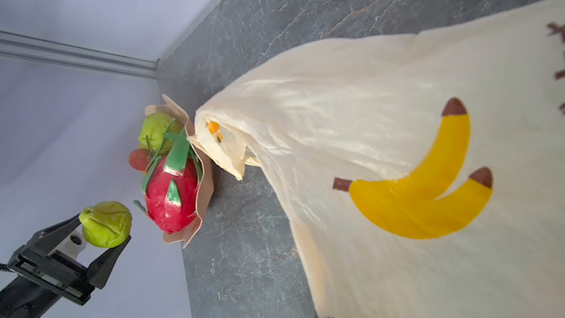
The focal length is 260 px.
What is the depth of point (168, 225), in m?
0.443
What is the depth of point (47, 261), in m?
0.344
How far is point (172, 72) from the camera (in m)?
0.551
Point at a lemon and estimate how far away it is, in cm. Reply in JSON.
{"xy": [105, 219], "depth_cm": 39.5}
